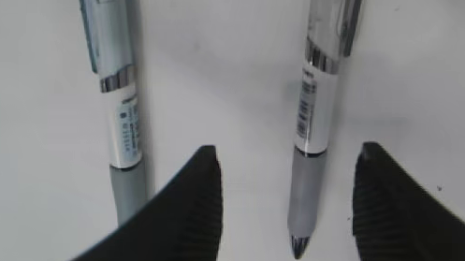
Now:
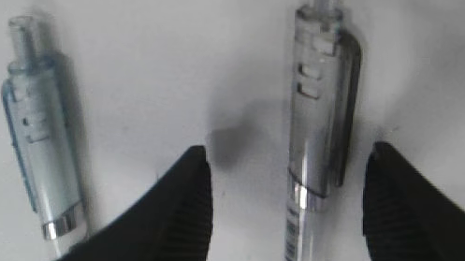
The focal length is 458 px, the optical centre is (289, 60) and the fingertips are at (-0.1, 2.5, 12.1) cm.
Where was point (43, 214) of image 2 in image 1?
[102, 70]
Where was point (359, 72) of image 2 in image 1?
out of view
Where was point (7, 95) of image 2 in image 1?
out of view
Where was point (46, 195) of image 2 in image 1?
[106, 53]
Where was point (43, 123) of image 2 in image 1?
out of view
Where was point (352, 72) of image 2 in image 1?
out of view
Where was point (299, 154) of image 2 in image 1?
[316, 22]
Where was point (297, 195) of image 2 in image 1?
[312, 59]
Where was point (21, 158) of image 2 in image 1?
[86, 21]
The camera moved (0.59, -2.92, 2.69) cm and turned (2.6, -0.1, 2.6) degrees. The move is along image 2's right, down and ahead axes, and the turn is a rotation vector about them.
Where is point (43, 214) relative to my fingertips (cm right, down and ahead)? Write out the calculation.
In image 1: (102, 70)
Lens distortion: small
With the camera's turn undone = (102, 70) rotated by (-2.6, 0.1, -2.6) degrees = (104, 99)
Disparity in y = 99 − 214 = -115 px
Pixels from centre = 99 − 60 = 39 px
Depth = (focal length × move down − pixels from centre × move ahead) / disparity = (458 × (-2.92) − 39 × 2.69) / (-115) = (-1337.36 − 104.91) / (-115) = -1442.27 / (-115) = 12.5 cm
Right of the camera = (x − centre x) × depth / focal length = (43 − 289) × 12.5 / 458 = -6.7 cm
Down from the camera = (y − centre y) × depth / focal length = (214 − 60) × 12.5 / 458 = 4.2 cm
Offset = (right, down, depth) − fingertips = (-6.7, 4.2, 12.5) − (-0.1, 2.5, 12.1) = (-6.6, 1.7, 0.4) cm
Between the fingers? no
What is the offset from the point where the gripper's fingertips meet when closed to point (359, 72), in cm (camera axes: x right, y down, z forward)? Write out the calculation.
In image 1: out of view, so can't triangulate
Depth by eye ≈ 11.3 cm
Right of the camera = (x − centre x) × depth / focal length = (359 − 289) × 11.3 / 458 = 1.7 cm
Down from the camera = (y − centre y) × depth / focal length = (72 − 60) × 11.3 / 458 = 0.3 cm
Offset = (right, down, depth) − fingertips = (1.7, 0.3, 11.3) − (-0.1, 2.5, 12.1) = (1.8, -2.2, -0.8) cm
Between the fingers? no
